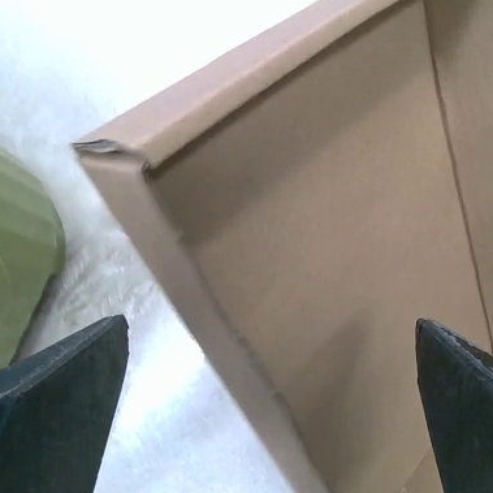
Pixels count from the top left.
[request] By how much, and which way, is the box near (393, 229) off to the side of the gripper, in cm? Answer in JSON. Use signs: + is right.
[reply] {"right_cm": 4.4}
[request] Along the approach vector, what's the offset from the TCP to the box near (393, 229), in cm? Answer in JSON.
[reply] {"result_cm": 4.9}
